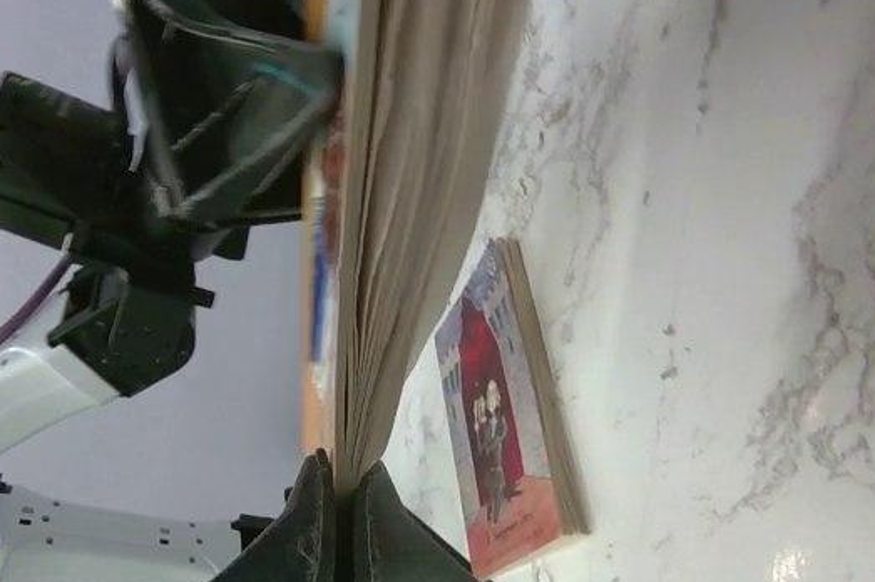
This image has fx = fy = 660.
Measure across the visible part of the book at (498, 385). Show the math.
True size ≈ 19.7 cm
Endpoints: (476, 267), (531, 557)
Size in the image = √((531 − 476)² + (557 − 267)²) = 295 px
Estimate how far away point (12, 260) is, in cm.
78.7
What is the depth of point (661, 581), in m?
0.292
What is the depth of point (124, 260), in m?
0.326
